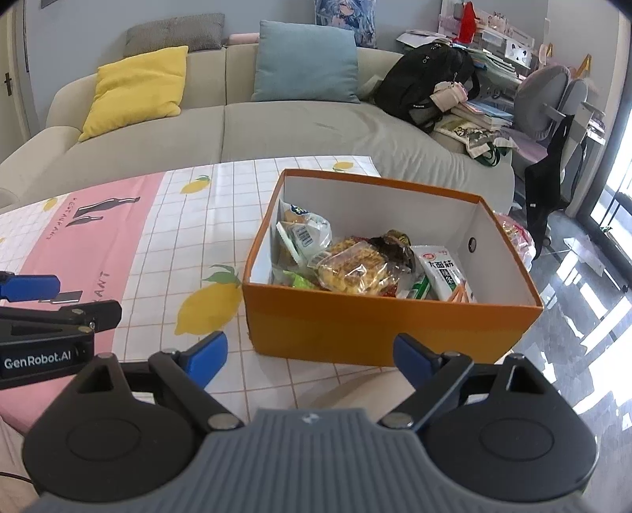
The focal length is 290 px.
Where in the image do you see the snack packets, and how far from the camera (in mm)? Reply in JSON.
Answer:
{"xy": [355, 268], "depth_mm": 327}

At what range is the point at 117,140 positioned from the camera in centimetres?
76.3

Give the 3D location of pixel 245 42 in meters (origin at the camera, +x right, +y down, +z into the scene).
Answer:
(-0.314, -1.056, 1.078)

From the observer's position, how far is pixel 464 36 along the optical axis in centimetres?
110.5

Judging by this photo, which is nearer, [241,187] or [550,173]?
[241,187]

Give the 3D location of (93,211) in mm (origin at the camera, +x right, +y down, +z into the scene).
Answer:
(-466, -118, 499)

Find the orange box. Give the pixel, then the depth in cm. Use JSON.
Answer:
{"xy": [391, 323], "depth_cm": 25.1}

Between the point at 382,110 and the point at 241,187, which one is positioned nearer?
the point at 241,187

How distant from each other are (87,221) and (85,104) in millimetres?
1010

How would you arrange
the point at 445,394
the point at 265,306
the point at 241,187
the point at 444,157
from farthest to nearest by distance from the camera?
1. the point at 444,157
2. the point at 241,187
3. the point at 265,306
4. the point at 445,394

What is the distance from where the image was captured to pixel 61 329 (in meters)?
0.09

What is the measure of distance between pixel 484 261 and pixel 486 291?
43 millimetres

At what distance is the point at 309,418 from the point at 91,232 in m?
0.58

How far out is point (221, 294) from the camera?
369 mm

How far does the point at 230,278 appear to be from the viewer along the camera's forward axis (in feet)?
1.28

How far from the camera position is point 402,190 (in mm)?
384

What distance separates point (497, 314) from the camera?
0.762 ft

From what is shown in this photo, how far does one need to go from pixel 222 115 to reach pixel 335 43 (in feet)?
1.94

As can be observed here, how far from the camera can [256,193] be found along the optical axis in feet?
1.80
